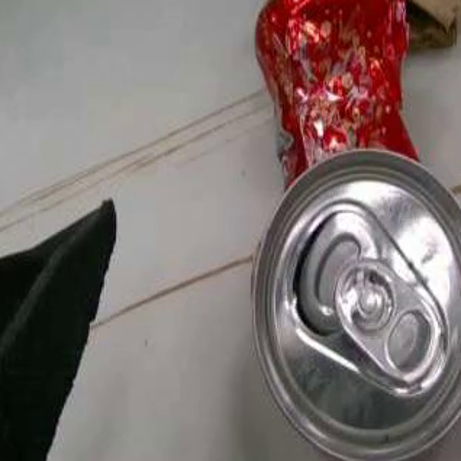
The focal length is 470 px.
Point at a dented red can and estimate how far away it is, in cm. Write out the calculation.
Position in the image: (332, 34)
Endpoints: (267, 85), (402, 58)
Apparent span = √((402 − 267)² + (85 − 58)²) = 138 px
True span ≈ 4.8 cm
Distance = focal length × true span ÷ apparent span = 470 × 4.8 ÷ 138 = 16.3 cm
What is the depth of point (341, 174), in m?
0.116
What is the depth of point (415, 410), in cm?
10.4
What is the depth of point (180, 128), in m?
0.229
